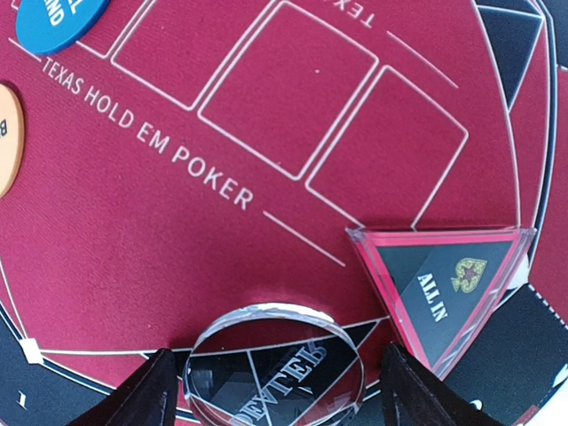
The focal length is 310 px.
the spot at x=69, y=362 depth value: 3.8 in
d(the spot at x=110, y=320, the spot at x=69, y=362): 1.4 in
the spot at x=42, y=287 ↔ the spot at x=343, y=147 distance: 4.7 in
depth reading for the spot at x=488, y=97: 3.2 in
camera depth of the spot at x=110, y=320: 3.6 in
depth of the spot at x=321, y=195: 3.4 in
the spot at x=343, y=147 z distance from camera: 3.4 in
